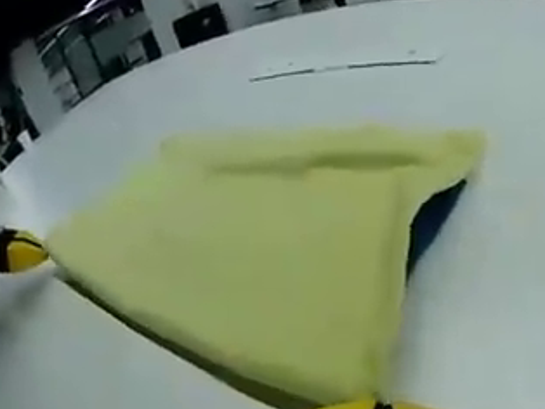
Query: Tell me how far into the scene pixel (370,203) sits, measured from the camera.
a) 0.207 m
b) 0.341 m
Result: a
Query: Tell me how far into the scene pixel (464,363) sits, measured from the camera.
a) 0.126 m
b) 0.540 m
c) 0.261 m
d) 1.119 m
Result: a
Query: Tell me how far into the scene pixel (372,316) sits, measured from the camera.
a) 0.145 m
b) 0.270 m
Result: a
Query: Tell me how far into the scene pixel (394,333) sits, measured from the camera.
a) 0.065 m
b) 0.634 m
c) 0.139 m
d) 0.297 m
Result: c
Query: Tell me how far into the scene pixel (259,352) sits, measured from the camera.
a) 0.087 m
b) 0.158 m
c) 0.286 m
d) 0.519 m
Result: b
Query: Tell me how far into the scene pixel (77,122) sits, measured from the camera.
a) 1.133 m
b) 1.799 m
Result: a
